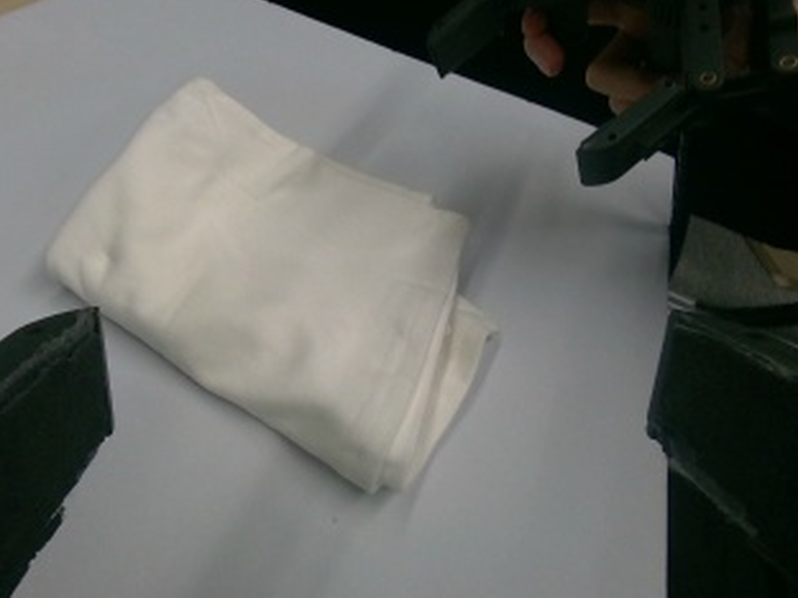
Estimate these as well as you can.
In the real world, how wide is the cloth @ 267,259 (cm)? 19.2 cm or so.
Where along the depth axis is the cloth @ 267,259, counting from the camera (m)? Roughly 0.263 m.
